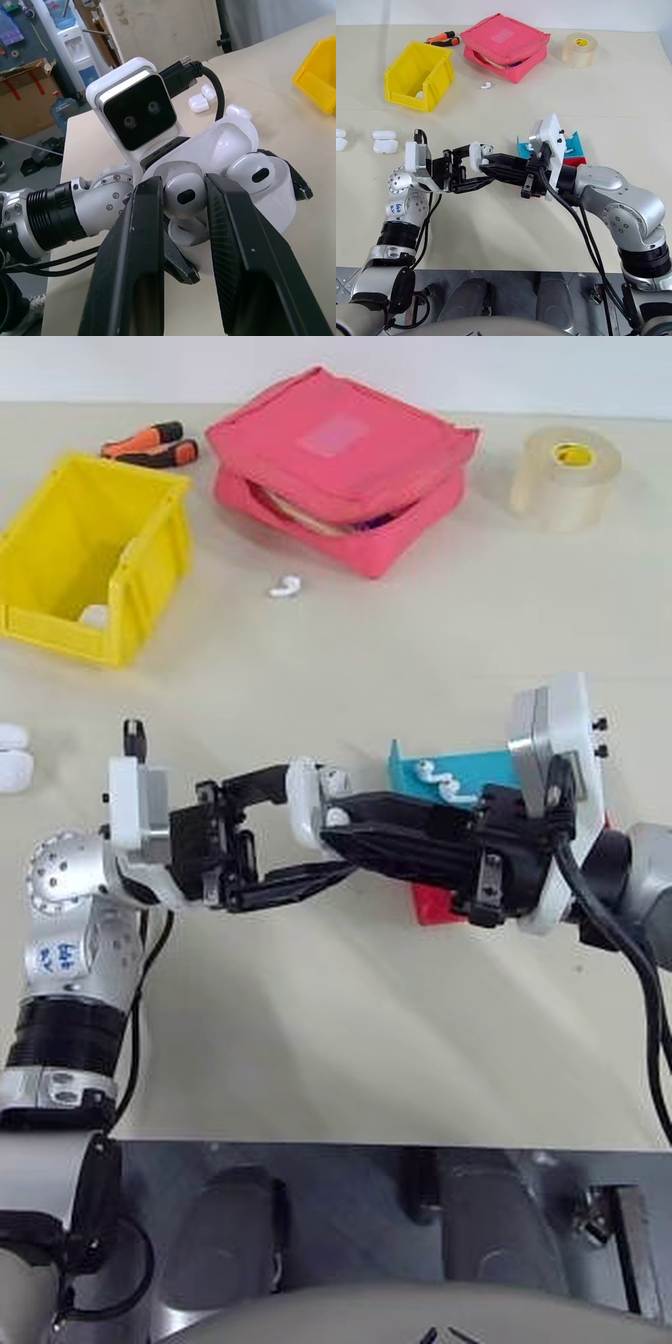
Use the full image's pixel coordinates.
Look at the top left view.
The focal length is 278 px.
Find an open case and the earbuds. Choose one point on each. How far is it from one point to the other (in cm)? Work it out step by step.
Open case: at (268, 199), depth ≈ 12.7 cm
Earbuds: at (183, 199), depth ≈ 10.0 cm
Offset across the image ≈ 4.0 cm
Depth offset = 12.7 − 10.0 = 2.7 cm
Straight-line distance = √(offset across the image² + depth offset²) = √(4.0² + 2.7²) = 4.8 cm
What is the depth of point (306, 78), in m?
0.428
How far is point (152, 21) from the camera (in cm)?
103.1
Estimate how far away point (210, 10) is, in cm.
104.8
